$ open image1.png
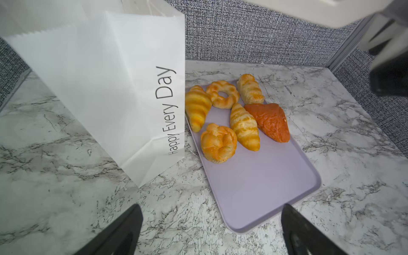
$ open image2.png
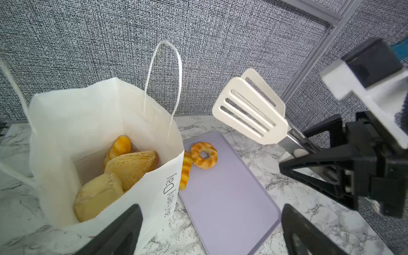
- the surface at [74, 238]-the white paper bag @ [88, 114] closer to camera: the white paper bag @ [88, 114]
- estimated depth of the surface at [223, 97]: 17 centimetres
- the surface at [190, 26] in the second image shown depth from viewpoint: 46 centimetres
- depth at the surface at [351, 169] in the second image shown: 14 centimetres
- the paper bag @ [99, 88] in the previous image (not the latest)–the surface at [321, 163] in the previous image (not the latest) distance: 49 centimetres
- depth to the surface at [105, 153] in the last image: 35 centimetres
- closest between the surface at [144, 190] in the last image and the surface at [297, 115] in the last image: the surface at [144, 190] in the last image
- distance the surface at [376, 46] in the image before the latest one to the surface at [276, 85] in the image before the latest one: 46 centimetres
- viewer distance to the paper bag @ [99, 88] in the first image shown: 12 centimetres
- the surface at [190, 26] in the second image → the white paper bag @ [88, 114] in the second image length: 38 centimetres
